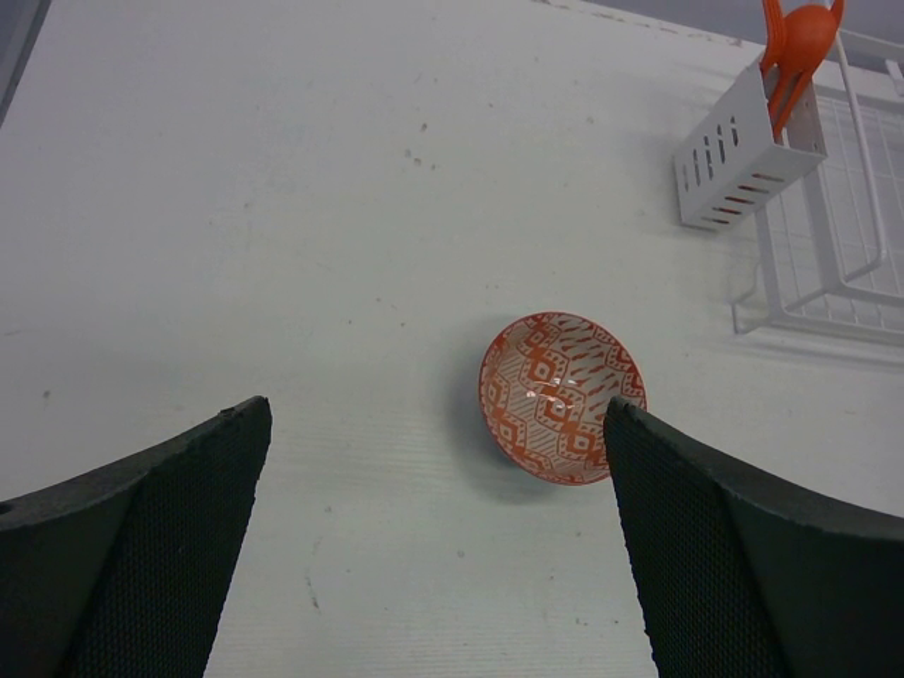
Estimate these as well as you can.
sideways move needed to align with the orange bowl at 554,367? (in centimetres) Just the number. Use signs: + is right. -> 7.9
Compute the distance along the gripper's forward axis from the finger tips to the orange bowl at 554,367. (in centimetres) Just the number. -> 17.9
